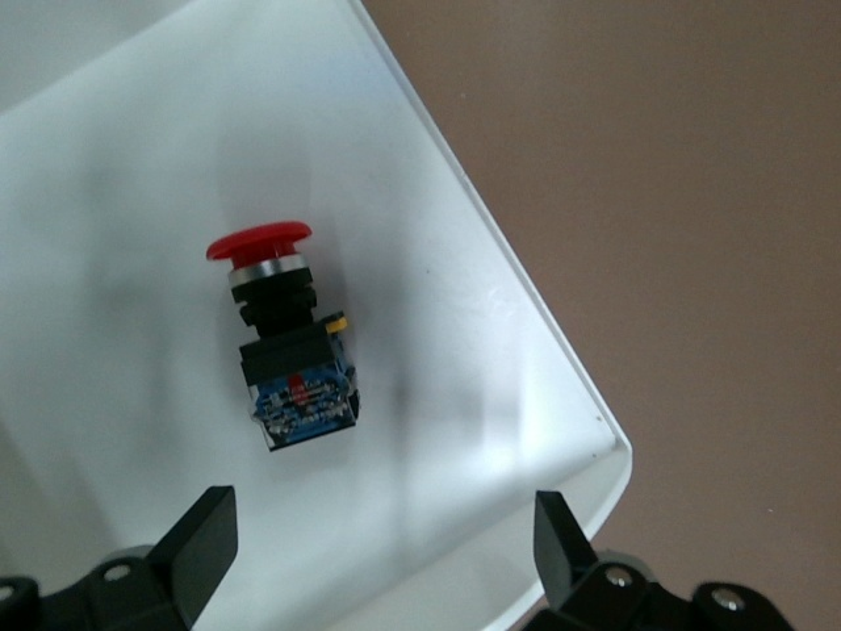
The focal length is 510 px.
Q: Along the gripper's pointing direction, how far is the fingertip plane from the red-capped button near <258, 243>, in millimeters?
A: 31
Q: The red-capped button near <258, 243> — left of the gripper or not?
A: Yep
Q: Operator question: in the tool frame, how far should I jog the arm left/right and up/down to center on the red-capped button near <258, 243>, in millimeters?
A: left by 49, then up by 84
